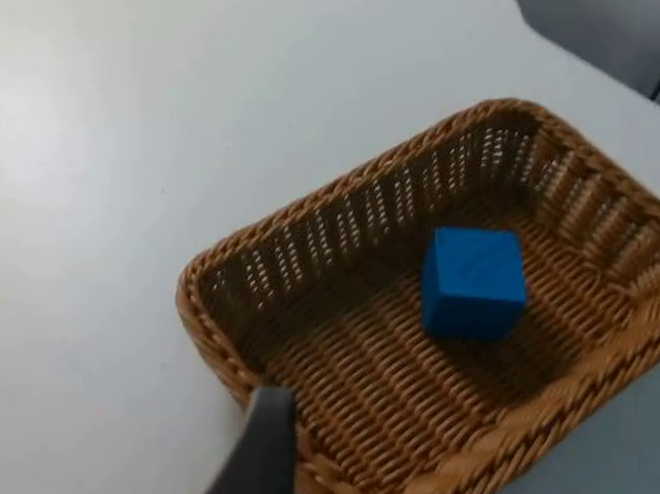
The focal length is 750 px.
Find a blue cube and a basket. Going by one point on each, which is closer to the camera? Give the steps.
Blue cube: pixel (474, 297), depth ≈ 43.2 cm
Basket: pixel (303, 303), depth ≈ 48.9 cm
Compare the depths: 43.2 < 48.9
Answer: blue cube
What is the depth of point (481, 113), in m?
0.515
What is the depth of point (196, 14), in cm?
66.8
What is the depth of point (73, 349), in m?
0.476
